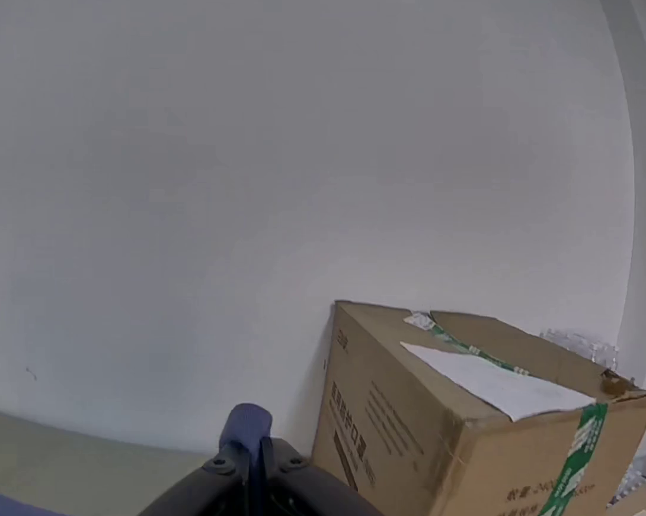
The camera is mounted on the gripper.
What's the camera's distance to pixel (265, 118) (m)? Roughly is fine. That's 0.82 m.
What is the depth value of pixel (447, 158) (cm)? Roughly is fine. Looks like 93 cm.
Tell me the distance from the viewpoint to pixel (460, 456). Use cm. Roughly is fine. 30 cm, roughly.
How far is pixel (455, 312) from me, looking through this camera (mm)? About 973 mm from the camera.
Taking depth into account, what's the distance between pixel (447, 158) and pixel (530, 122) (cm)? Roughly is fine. ~40 cm
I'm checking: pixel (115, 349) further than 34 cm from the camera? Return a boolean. true
